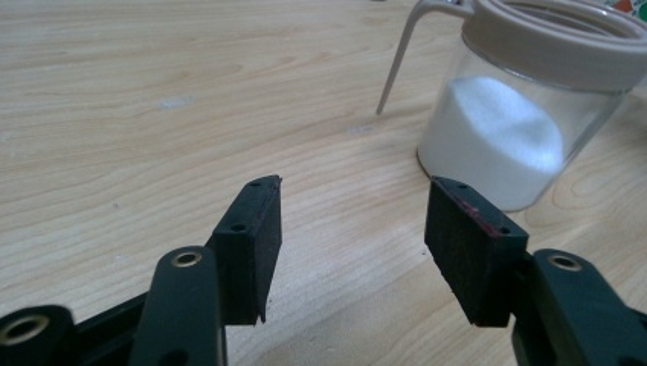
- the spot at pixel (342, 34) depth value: 13.7 inches.
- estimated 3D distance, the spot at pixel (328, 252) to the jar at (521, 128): 4.2 inches.
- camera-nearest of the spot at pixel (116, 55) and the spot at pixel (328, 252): The spot at pixel (328, 252).
